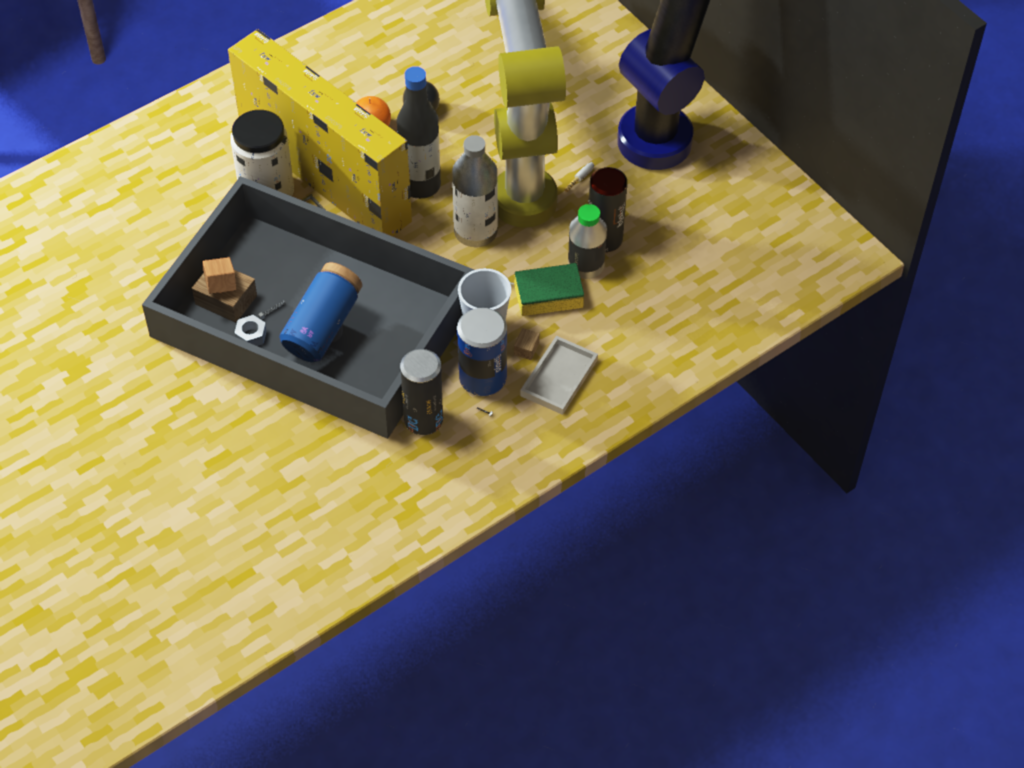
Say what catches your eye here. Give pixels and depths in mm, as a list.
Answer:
- block [219,275]: 2700 mm
- jar [321,312]: 2660 mm

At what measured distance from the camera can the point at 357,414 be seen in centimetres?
263.4

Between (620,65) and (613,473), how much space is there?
2.628 ft

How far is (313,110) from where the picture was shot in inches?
108.27

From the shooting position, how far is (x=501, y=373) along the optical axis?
2.66 metres

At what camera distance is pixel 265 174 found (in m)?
2.80

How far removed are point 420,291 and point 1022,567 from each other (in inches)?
45.80

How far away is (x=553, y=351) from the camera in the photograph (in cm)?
272.9

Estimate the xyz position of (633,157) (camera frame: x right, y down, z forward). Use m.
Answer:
(0.181, -0.337, 2.914)

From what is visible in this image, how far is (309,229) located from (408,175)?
6.57 inches

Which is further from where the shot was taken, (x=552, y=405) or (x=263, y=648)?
(x=552, y=405)

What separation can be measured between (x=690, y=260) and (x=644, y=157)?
0.18 m

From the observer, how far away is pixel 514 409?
105.36 inches

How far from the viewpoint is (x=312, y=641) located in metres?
2.48

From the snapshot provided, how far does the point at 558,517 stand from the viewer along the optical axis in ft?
10.81

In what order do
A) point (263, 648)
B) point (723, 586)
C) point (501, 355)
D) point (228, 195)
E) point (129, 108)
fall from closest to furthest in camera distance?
point (263, 648) → point (501, 355) → point (228, 195) → point (723, 586) → point (129, 108)

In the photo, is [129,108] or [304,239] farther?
[129,108]

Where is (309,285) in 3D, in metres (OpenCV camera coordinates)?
(-0.289, -0.141, 2.793)
